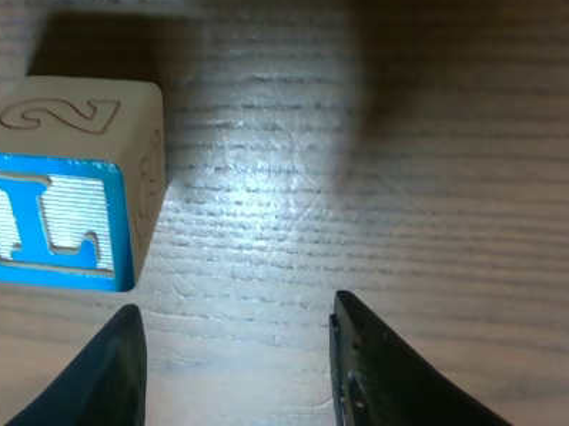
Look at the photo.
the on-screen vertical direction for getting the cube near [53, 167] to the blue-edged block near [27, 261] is down
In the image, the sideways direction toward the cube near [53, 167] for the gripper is left.
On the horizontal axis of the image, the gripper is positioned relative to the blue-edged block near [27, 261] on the right.
